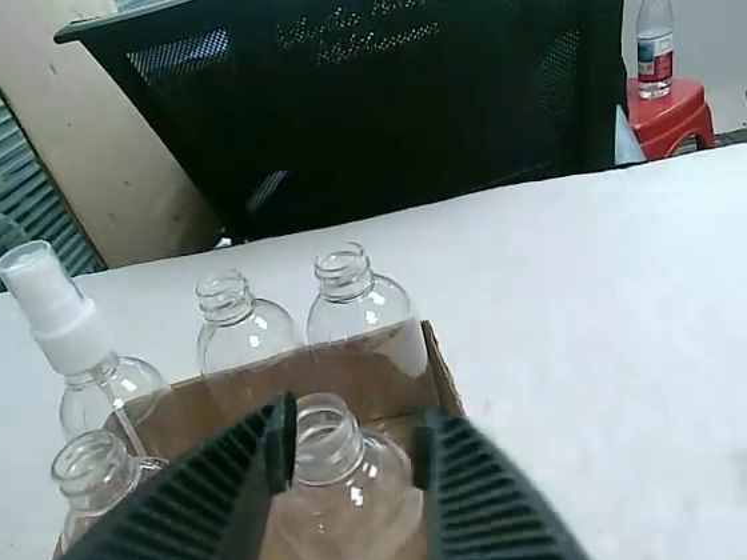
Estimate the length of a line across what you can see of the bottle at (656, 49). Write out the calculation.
Real size ≈ 7.9 cm
Edge pixels: (638, 49), (672, 49)
Size in the image = 672 − 638 = 34 px
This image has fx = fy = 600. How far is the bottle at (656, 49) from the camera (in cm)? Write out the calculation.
Depth = focal length × real size ÷ size in the image = 600 × 7.9 ÷ 34 = 139.4 cm
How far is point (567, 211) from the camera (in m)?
0.431
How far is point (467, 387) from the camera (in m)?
0.322
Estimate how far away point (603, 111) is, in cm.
61.8
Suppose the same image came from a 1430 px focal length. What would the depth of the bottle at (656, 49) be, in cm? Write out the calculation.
Depth = focal length × real size ÷ size in the image = 1430 × 7.9 ÷ 34 = 332.3 cm
